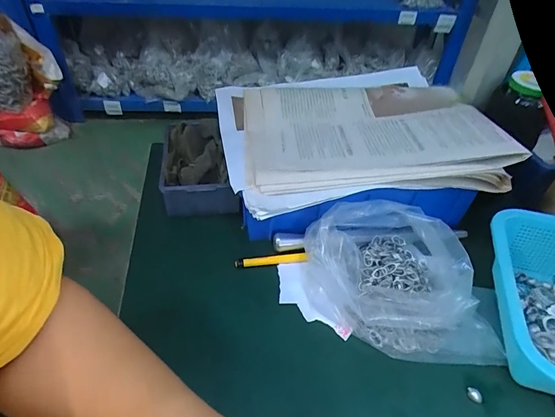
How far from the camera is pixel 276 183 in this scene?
365 mm

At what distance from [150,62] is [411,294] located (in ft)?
7.609

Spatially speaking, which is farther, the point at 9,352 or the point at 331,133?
the point at 331,133

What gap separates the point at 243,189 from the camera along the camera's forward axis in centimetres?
36.9

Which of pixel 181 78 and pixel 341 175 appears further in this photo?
pixel 181 78

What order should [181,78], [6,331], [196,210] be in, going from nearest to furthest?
1. [6,331]
2. [196,210]
3. [181,78]

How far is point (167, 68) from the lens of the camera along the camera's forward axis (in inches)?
85.03

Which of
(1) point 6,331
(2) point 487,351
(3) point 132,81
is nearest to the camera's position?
(1) point 6,331

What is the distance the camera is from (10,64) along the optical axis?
2.289 m

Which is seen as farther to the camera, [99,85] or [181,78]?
[99,85]

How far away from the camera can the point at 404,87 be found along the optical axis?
508mm

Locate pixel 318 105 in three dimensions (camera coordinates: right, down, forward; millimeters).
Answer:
(52, -128, 469)

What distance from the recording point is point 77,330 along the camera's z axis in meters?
0.251

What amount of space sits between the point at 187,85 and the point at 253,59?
455mm

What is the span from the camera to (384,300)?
1.199 feet

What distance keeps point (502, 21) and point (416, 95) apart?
116 mm

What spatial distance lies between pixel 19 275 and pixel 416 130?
0.383m

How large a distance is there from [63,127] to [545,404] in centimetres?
273.7

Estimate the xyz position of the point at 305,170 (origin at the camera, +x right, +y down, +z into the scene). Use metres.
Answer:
(0.027, -0.037, 0.371)

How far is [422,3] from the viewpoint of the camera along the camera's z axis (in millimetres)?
1466

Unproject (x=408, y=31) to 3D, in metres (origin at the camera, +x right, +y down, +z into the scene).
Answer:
(0.643, -0.866, 1.847)

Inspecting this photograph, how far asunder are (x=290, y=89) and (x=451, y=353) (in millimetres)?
357

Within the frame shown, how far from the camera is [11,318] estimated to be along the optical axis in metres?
0.196
